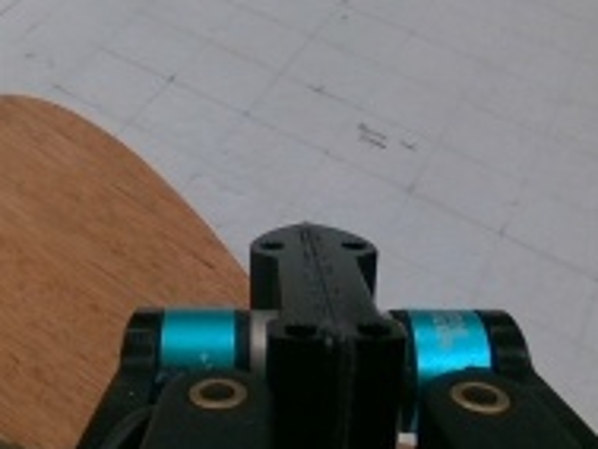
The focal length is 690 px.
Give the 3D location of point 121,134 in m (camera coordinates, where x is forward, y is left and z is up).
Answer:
(0.173, 0.045, 0.023)

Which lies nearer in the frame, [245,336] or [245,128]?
[245,336]

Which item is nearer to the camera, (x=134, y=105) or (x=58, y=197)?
(x=58, y=197)

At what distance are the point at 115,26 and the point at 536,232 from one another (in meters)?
0.13

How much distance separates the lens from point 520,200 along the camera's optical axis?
0.583 feet

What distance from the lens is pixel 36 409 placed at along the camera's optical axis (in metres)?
0.12

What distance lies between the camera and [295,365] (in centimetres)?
7.0

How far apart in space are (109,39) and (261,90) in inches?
1.83

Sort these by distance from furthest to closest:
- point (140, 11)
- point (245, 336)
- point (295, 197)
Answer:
1. point (140, 11)
2. point (295, 197)
3. point (245, 336)

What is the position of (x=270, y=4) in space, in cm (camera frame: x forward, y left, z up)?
(21.3, 0.9, 6.7)

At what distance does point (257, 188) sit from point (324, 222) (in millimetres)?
18

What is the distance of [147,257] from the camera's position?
0.14 m

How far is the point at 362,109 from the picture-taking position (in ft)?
0.62

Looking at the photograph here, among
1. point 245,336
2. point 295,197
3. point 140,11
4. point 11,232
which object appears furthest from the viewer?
point 140,11

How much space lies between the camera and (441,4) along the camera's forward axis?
22.4 cm

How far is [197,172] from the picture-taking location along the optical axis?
16.9cm

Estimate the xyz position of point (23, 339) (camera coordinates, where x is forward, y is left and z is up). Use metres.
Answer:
(0.128, 0.053, -0.022)

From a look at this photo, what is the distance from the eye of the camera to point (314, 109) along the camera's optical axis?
0.615 ft

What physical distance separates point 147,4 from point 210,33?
0.02 metres

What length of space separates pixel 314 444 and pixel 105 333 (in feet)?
0.24

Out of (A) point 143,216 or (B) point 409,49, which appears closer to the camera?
(A) point 143,216

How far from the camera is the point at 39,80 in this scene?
0.18 metres

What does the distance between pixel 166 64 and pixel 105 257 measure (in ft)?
0.23
